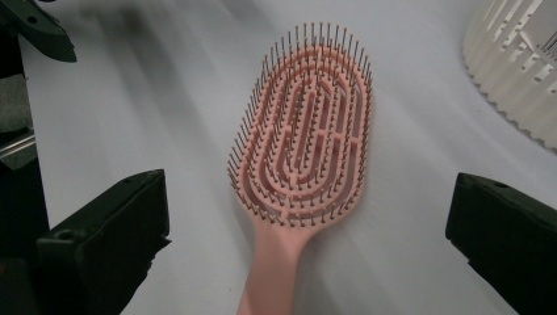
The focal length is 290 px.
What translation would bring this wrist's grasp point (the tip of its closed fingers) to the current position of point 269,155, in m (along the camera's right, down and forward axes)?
(-0.013, -0.008, 0.046)

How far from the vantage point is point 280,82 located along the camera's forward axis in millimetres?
180

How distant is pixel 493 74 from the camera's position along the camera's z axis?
0.16m

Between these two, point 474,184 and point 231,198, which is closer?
point 474,184

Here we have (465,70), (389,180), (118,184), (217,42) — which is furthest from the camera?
(217,42)

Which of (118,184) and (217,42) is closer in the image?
(118,184)

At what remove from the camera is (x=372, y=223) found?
147 mm

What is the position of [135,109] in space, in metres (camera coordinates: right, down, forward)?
(-0.100, -0.034, 0.200)

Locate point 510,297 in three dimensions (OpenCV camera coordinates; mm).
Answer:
(56, 34, 69)

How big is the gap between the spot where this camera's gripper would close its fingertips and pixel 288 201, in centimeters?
3.1

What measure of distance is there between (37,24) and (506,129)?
0.771ft

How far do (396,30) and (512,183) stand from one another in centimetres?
12.6

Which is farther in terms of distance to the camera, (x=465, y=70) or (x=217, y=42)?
(x=217, y=42)

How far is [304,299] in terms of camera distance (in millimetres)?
135

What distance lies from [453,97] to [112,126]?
0.22 m

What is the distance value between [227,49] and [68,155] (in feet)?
0.44

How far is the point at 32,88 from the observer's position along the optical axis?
222mm

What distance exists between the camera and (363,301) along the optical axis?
0.13 metres

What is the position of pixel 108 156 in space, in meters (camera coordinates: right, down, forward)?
(-0.110, 0.000, 0.185)

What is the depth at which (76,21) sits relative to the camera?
0.835ft

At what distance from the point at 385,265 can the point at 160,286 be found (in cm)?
11.3

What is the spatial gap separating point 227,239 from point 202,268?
1.9 centimetres

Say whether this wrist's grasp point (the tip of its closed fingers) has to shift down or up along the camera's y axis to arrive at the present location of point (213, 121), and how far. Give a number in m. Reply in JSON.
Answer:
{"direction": "up", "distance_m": 0.030}

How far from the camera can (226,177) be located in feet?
0.55

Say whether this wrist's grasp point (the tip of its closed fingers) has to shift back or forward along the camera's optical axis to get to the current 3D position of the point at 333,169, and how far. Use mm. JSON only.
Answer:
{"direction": "forward", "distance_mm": 41}

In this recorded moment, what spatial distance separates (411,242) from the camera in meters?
0.14

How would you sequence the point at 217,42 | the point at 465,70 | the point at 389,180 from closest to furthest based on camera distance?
the point at 389,180 → the point at 465,70 → the point at 217,42
